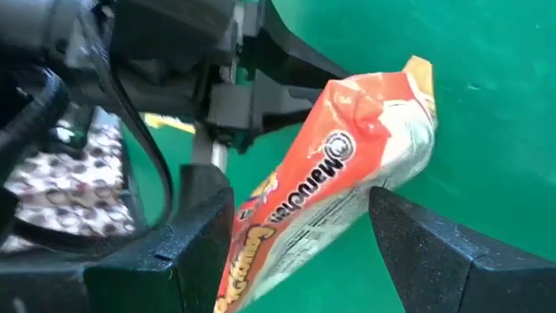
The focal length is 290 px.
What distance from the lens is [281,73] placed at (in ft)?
0.583

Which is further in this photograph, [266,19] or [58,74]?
[266,19]

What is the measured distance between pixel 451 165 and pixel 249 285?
11.3 cm

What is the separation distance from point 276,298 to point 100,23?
8.39 inches

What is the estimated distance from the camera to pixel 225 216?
0.295 feet

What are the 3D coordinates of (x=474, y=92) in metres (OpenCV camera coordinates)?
(0.094, -0.031, 0.140)

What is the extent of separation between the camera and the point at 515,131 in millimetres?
129

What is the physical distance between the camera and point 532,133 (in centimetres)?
12.5

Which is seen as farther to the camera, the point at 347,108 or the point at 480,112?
the point at 480,112

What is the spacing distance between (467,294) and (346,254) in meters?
0.132

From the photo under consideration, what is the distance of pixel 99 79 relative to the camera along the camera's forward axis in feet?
0.428

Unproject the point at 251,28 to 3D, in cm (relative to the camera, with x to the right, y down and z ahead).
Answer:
(-1.5, -7.0, 16.1)

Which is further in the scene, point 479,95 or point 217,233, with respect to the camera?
point 479,95

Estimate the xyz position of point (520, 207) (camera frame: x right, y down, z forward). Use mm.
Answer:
(105, 22, 127)

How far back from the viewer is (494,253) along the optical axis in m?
0.062

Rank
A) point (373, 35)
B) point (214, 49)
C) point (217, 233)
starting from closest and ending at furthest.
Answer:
point (217, 233), point (214, 49), point (373, 35)

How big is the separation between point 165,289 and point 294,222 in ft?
0.208

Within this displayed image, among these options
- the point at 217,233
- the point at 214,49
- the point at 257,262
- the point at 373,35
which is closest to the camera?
the point at 217,233

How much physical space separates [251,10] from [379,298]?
181mm

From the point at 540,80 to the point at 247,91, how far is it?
0.128m

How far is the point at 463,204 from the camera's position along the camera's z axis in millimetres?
142

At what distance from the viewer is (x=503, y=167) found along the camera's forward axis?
13.1 centimetres

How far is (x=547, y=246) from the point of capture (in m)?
0.120
